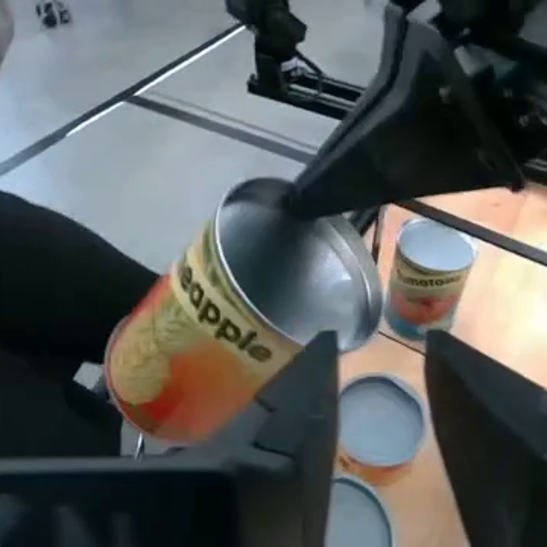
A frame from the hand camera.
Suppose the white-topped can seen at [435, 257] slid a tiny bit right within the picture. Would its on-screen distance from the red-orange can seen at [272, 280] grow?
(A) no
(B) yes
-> B
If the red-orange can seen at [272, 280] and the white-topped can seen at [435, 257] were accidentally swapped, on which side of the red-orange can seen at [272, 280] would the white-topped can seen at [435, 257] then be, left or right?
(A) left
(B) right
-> A
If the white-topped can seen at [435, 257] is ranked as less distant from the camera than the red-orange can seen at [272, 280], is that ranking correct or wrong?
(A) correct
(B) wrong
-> B
